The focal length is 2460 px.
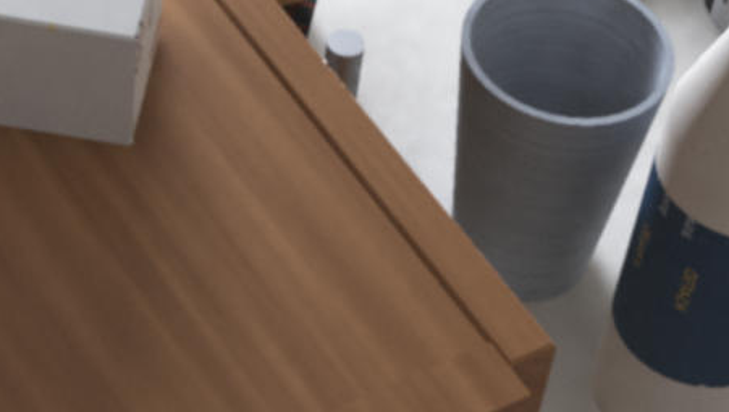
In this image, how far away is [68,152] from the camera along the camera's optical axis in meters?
0.605

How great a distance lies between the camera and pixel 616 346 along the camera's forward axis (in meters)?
0.840

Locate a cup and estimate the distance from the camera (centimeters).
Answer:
[539,160], 82.6 centimeters

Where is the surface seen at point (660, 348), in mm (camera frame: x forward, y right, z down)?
(818, 98, 47)

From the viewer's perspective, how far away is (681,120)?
0.763m

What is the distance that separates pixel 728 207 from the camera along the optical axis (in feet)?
2.497

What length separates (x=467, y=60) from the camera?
2.700 feet

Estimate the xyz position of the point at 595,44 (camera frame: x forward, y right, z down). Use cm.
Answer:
(87.0, 8.2, -5.7)

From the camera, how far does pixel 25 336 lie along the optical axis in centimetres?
56.6

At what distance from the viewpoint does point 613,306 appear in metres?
0.841

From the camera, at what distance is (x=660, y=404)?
83.6cm
